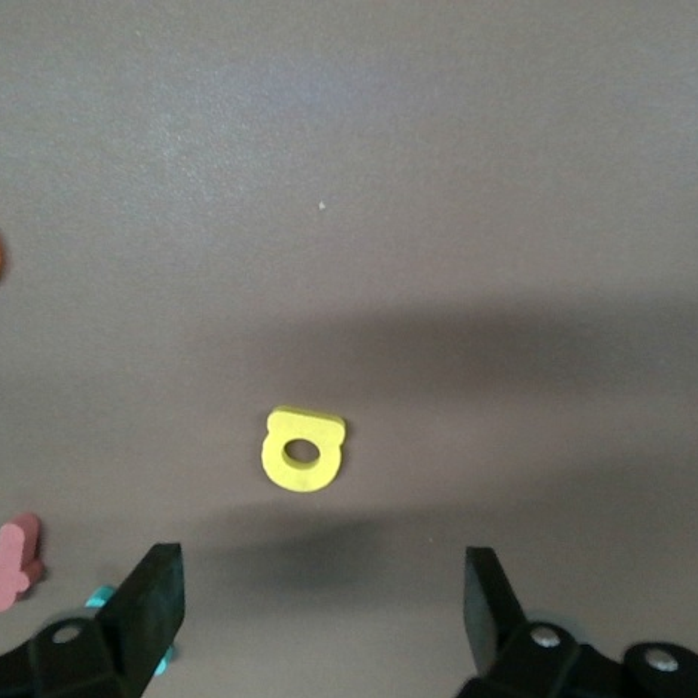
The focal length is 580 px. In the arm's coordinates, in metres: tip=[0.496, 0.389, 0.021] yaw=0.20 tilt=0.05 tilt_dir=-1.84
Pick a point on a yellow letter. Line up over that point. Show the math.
Yellow letter: pixel (303, 449)
Spot straight below the gripper: (334, 524)
Offset right in the image ~ -0.009 m
Offset up in the image ~ 0.026 m
Image right, in the arm's axes = (cos(yaw), sin(yaw)) = (cos(0.20), sin(0.20)) = (0.980, 0.199)
Image up, in the arm's axes = (-sin(yaw), cos(yaw)) = (-0.199, 0.980)
Move = offset right * image right + offset up * image up = -0.009 * (0.980, 0.199) + 0.026 * (-0.199, 0.980) = (-0.014, 0.024) m
New position = tip + move = (0.496, 0.389) + (-0.014, 0.024) = (0.482, 0.413) m
Distance to move = sqrt((-0.014)**2 + 0.024**2) = 0.028 m
Lined up before the move (within 0.02 m)? 0.028 >= 0.02, so no
